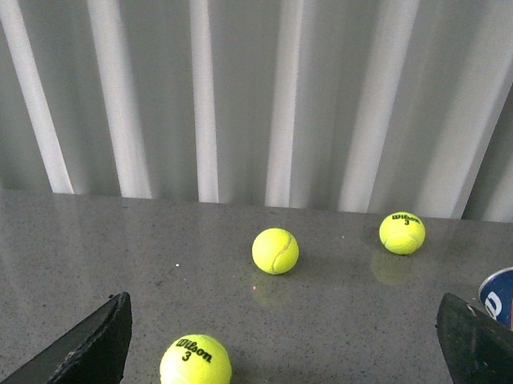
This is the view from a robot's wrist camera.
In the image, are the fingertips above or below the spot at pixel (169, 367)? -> above
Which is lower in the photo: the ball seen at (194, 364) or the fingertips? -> the ball seen at (194, 364)
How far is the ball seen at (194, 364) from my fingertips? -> 10.4 inches
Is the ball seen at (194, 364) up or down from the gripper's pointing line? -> down
